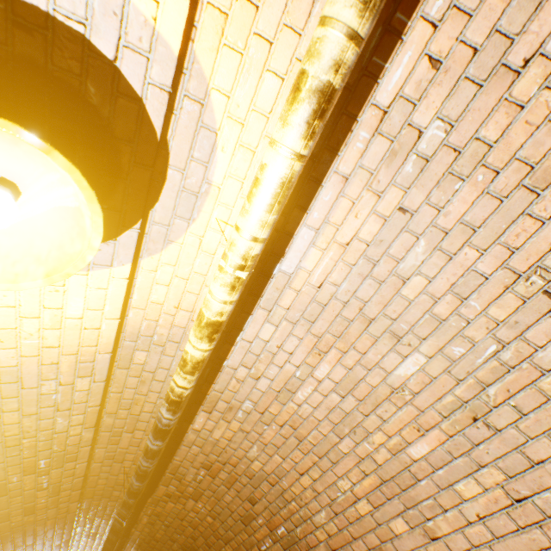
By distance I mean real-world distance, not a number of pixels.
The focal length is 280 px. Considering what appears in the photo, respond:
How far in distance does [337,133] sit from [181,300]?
130 cm

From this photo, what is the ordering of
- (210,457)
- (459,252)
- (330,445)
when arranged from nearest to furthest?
(459,252)
(330,445)
(210,457)

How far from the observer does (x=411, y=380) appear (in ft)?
5.43

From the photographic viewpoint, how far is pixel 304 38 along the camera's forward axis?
1098 mm

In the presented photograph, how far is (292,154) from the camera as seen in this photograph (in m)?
0.91

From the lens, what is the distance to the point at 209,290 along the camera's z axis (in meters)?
1.24

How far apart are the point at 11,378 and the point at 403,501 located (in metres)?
2.56

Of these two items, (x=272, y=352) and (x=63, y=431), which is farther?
(x=63, y=431)

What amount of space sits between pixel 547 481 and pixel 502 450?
188 millimetres

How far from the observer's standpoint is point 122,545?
4.22 m

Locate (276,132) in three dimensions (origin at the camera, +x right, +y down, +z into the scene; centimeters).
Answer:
(0, -47, 90)

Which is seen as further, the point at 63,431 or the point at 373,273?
the point at 63,431

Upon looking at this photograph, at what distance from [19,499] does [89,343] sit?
7.11 feet

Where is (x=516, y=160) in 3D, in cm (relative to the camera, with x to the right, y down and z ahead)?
(102, -49, 117)

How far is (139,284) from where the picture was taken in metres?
1.65

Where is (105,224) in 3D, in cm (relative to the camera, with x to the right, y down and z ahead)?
(-78, -23, 126)

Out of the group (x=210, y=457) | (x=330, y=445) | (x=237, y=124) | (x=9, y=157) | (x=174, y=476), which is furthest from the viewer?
(x=174, y=476)

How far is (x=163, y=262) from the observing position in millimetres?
1593

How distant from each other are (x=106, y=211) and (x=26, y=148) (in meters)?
0.56

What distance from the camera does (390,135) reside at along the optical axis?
1250 mm

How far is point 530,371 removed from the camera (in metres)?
1.33

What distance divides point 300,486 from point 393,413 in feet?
3.98
